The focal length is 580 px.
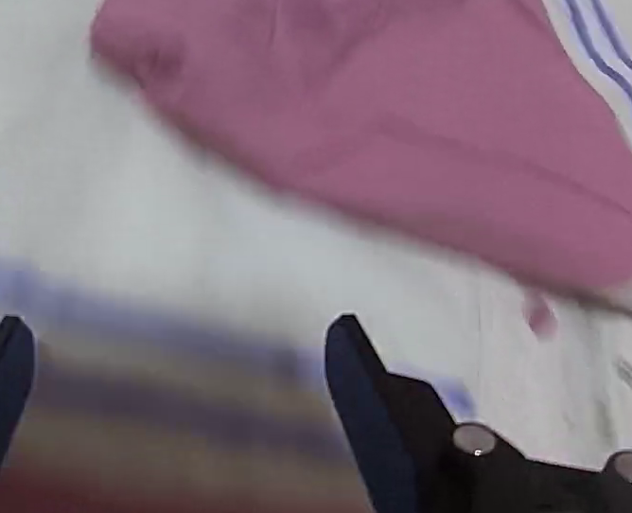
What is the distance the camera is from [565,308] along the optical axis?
22.9 centimetres

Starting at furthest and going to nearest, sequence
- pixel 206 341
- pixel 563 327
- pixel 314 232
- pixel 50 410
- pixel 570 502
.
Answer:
1. pixel 563 327
2. pixel 314 232
3. pixel 206 341
4. pixel 50 410
5. pixel 570 502

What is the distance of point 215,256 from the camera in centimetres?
16.1

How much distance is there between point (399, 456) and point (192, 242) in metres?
0.094

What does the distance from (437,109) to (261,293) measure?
0.254 ft

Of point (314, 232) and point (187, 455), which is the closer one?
point (187, 455)

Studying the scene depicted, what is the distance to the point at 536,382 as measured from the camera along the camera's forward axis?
206mm

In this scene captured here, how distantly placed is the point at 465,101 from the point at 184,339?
0.112 meters

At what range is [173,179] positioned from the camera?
0.162 metres

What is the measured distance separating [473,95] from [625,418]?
0.485ft

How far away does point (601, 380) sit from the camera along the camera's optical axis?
0.722 ft

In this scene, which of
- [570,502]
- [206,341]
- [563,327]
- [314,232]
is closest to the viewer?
[570,502]

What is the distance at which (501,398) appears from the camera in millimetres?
194

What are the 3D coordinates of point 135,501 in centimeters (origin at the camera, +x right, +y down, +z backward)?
(-4.0, 6.0, -12.8)

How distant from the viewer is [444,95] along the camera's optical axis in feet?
0.581

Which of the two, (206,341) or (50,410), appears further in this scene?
(206,341)

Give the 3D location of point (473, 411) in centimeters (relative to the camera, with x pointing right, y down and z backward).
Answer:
(5.4, 5.1, -18.6)

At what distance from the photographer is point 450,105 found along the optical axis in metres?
0.177

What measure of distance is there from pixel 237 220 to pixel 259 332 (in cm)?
3.4

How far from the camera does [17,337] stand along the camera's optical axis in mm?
99

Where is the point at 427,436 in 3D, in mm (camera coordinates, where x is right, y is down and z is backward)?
(18, 28, -87)

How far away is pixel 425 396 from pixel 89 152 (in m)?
0.110

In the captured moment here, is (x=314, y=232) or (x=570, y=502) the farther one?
(x=314, y=232)
